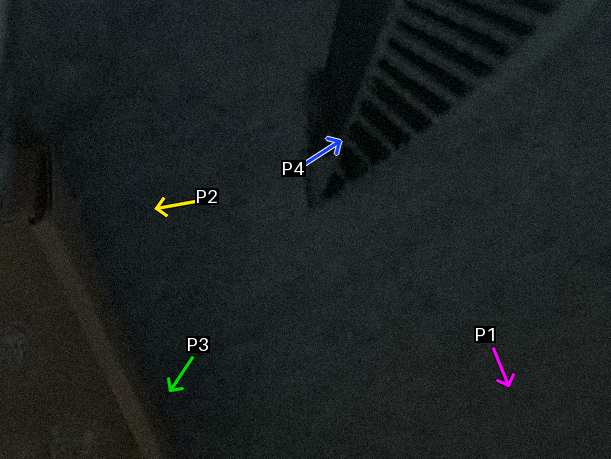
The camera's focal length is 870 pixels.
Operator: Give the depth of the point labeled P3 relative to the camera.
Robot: 295 millimeters
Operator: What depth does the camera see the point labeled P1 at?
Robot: 331 millimeters
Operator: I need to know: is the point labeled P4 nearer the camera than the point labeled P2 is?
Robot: yep
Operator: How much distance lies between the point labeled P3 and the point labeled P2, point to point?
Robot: 72 millimeters
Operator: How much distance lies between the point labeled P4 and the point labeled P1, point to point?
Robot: 234 millimeters
